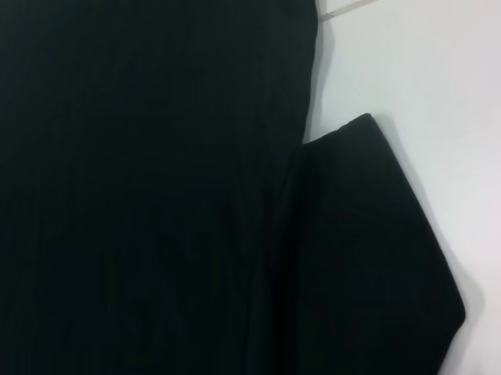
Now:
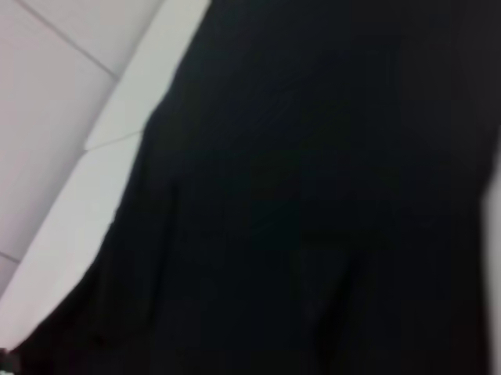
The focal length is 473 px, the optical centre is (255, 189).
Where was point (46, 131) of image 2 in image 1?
out of view
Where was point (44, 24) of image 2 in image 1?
out of view
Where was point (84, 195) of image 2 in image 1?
out of view
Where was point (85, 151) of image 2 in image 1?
out of view
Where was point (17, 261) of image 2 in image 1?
out of view
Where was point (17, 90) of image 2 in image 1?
out of view
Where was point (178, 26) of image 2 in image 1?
out of view
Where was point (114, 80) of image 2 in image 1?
out of view
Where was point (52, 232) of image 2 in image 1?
out of view
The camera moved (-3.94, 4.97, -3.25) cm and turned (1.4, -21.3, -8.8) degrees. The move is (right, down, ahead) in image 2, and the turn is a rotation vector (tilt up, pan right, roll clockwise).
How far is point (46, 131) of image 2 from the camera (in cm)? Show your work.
Same point in image 1: out of view, so can't triangulate
Estimated depth: about 87.8 cm
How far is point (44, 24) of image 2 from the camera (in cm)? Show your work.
Same point in image 1: out of view, so can't triangulate
Estimated depth: about 86.9 cm
